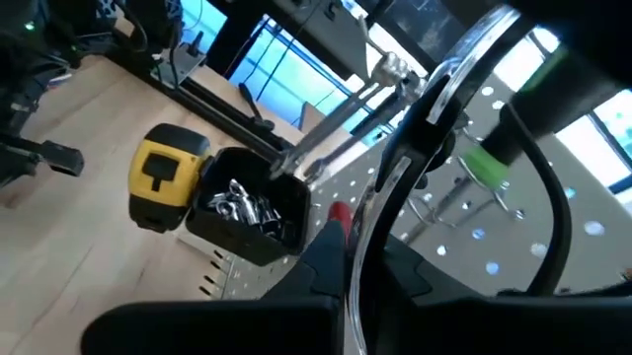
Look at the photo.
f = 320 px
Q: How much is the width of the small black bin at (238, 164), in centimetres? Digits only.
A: 11.6
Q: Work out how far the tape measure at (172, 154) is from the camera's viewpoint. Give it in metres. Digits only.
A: 0.266
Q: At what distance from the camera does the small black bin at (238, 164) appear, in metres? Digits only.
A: 0.350
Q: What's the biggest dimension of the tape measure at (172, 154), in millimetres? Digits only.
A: 98
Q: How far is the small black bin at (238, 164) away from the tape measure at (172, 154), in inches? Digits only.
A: 3.5
